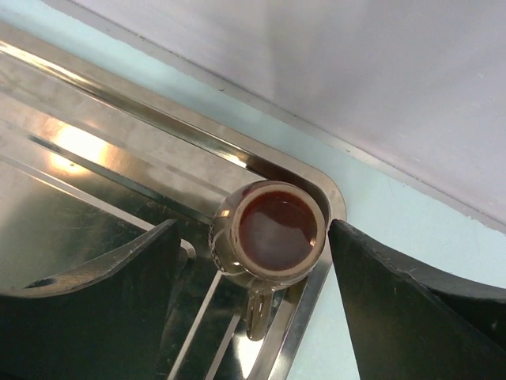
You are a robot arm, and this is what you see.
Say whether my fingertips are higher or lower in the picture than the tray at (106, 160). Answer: Lower.
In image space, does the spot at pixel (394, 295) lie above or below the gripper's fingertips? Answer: Below.
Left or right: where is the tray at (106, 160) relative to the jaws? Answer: Left.
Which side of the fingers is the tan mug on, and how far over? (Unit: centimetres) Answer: 0.6cm to the right.
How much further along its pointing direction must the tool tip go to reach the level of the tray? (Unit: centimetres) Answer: 7.5cm.
